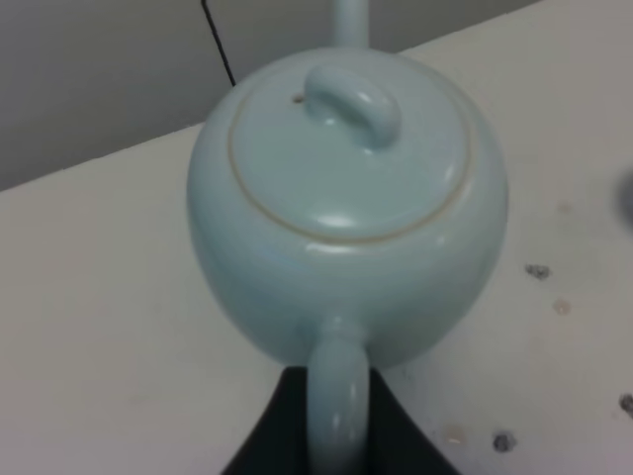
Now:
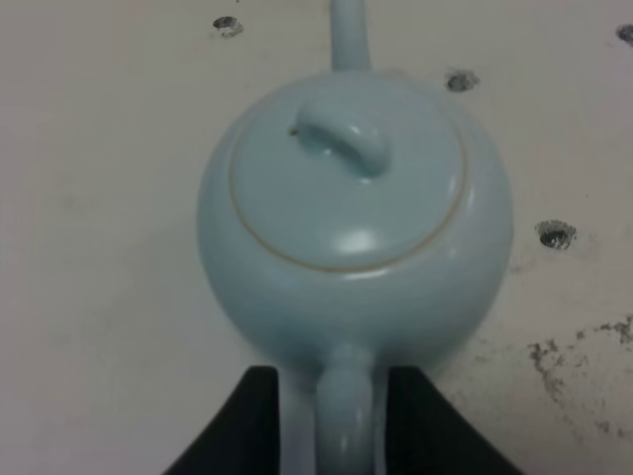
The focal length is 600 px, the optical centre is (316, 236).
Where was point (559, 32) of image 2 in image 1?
[601, 391]
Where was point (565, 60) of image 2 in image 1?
[606, 420]
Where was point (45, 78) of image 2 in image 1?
[207, 391]
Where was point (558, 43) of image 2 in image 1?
[601, 402]
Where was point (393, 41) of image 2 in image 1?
[474, 385]
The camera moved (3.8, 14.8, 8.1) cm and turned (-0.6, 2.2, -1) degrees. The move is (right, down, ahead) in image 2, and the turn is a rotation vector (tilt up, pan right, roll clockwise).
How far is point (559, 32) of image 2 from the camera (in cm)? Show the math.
Match in image 1: (601, 391)
Lens distortion: small
Corrected for the turn = (601, 391) rotated by (0.6, -2.2, 1) degrees = (570, 386)
Disparity in y = 386 - 32 = 354 px
Pixels from centre = 386 - 236 = 150 px
Depth = (focal length × move down - pixels from centre × move ahead) / disparity = (600 × 14.8 - 150 × 8.1) / 354 = (8880 - 1215) / 354 = 7665 / 354 = 21.7 cm
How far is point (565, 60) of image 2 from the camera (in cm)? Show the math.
Match in image 1: (606, 420)
Lens distortion: small
Corrected for the turn = (606, 420) rotated by (0.6, -2.2, 1) degrees = (574, 415)
Disparity in y = 415 - 60 = 355 px
Pixels from centre = 415 - 236 = 179 px
Depth = (focal length × move down - pixels from centre × move ahead) / disparity = (600 × 14.8 - 179 × 8.1) / 355 = (8880 - 1449.9) / 355 = 7430.1 / 355 = 20.9 cm
